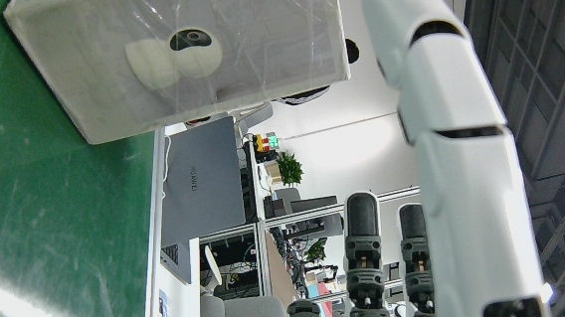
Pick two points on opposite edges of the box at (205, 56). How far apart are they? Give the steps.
True span: about 16.9 cm
Edge pixels: (30, 56), (345, 56)
Span in the image = 345 - 30 = 315 px
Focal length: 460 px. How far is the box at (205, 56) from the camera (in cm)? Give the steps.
Depth = focal length * true span / span in the image = 460 * 16.9 / 315 = 24.7 cm
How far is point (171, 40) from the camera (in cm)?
24.8
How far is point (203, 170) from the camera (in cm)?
105.8
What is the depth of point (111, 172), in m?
0.308
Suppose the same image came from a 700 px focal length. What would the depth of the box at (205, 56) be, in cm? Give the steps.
Depth = focal length * true span / span in the image = 700 * 16.9 / 315 = 37.6 cm
